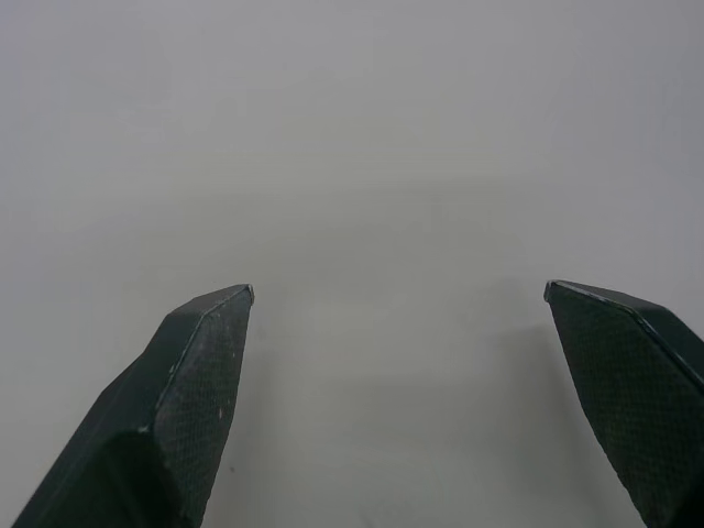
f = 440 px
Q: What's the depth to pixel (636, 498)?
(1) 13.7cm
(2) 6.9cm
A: (2) 6.9cm
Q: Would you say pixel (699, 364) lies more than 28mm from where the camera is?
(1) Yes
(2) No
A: (1) Yes
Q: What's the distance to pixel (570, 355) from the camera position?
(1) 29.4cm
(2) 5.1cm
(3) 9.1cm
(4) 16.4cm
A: (3) 9.1cm
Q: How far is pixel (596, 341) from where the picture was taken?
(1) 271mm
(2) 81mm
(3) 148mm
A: (2) 81mm
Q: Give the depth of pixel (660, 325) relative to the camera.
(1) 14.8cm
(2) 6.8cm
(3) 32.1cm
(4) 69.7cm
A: (2) 6.8cm
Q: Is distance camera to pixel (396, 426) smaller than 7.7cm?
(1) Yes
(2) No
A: (2) No
